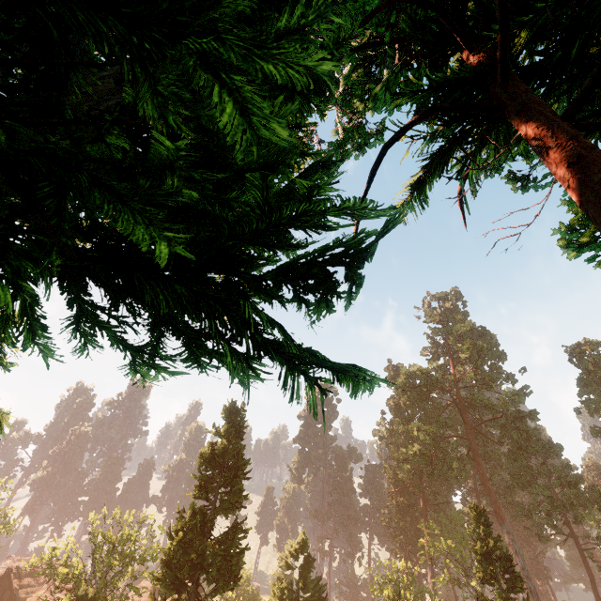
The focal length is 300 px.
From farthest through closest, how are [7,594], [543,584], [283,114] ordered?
[543,584] → [7,594] → [283,114]

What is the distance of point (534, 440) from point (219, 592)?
46039 mm

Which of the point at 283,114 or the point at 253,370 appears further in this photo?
the point at 283,114

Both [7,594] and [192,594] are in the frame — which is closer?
[192,594]

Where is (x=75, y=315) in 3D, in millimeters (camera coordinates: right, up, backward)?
(-1813, -125, -2422)

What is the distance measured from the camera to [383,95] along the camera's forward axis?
23.7ft

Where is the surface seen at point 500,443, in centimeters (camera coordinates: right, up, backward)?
(3107, -2229, -4678)

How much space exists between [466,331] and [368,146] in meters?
47.4

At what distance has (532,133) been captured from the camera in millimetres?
4801

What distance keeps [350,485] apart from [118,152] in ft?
284

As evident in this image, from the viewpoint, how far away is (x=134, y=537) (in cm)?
2841

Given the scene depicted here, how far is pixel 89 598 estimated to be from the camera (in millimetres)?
22969

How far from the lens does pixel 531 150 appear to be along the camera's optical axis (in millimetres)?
10094

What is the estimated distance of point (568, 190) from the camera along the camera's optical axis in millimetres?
4066

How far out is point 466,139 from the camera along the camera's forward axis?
21.6ft

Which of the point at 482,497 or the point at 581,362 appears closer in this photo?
the point at 581,362

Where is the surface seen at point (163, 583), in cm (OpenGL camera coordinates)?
(-962, -1993, -2116)

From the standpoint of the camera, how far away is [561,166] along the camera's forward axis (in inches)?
165

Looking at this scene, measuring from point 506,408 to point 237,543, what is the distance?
40.4m

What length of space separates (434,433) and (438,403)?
9.16 m

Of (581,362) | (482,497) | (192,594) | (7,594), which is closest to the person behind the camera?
(192,594)

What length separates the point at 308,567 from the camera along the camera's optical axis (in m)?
31.5

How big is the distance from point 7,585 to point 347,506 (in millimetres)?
57375
